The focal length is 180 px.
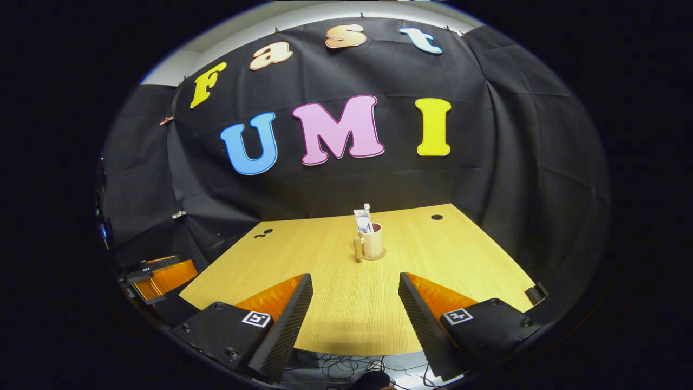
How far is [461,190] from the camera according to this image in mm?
769

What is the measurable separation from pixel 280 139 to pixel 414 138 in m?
0.587

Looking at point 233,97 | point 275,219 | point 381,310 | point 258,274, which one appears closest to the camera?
point 381,310

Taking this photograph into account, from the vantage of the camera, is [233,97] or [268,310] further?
[233,97]

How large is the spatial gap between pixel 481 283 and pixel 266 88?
3.701 feet

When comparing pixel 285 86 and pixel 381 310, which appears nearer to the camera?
pixel 381 310

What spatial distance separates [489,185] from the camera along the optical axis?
2.250 ft

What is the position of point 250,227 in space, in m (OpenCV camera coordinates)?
(-0.578, 0.181, 0.913)

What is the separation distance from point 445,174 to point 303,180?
26.55 inches

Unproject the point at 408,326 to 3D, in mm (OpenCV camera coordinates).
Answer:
(128, 302, 260)

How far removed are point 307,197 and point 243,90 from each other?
0.710 m

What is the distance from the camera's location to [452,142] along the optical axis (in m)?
0.668

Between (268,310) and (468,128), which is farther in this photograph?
(468,128)

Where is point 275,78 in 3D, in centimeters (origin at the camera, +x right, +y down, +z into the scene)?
(-32.3, -62.1, 54.8)

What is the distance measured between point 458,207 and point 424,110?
0.579m

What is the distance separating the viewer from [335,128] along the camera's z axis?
66.5 cm

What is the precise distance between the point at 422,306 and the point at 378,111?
0.748 metres

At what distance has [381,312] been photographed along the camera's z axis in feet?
1.036

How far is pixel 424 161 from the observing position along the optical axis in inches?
28.53

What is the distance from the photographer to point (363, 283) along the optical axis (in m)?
0.419

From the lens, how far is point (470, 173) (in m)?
0.720

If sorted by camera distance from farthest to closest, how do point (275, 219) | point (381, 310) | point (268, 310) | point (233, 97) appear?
1. point (275, 219)
2. point (233, 97)
3. point (381, 310)
4. point (268, 310)

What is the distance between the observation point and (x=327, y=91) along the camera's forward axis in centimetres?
59.2
